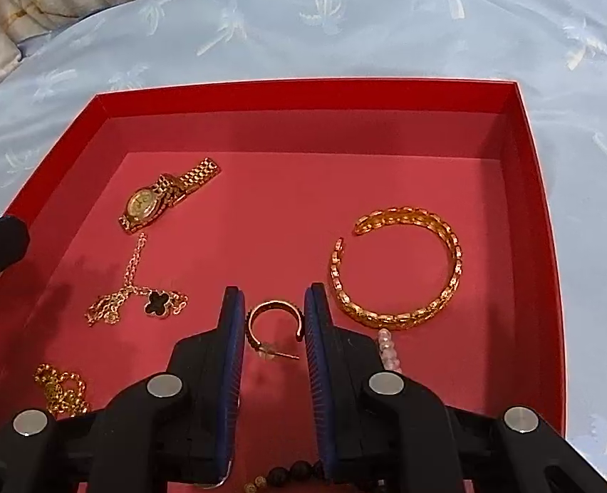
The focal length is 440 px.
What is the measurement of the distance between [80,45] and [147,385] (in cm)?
40.6

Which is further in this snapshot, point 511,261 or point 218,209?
point 218,209

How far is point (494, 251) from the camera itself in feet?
0.608

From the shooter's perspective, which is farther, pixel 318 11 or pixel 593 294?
pixel 318 11

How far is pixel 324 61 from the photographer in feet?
0.865

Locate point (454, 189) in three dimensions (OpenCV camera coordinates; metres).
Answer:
(0.075, -0.027, 0.210)

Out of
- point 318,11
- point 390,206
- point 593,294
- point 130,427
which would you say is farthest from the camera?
point 318,11

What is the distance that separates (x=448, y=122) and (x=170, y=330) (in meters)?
0.166

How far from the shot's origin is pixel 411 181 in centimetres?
21.8

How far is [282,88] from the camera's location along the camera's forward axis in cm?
21.2

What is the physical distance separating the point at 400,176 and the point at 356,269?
0.059m

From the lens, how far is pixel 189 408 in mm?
78

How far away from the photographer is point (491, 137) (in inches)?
8.03

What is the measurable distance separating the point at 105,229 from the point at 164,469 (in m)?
0.197

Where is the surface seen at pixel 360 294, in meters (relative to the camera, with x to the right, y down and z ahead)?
(0.024, 0.021, 0.187)

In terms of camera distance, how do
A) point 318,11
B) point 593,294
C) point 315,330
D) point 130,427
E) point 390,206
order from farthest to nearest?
point 318,11
point 390,206
point 593,294
point 315,330
point 130,427

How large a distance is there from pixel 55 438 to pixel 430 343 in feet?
0.456

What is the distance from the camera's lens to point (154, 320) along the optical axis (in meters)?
0.196

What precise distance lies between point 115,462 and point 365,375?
0.051 m

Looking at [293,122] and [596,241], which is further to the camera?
[293,122]

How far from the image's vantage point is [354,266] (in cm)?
19.6

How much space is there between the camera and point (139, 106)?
0.789ft

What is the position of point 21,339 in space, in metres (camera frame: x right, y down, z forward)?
(-0.149, 0.054, 0.198)
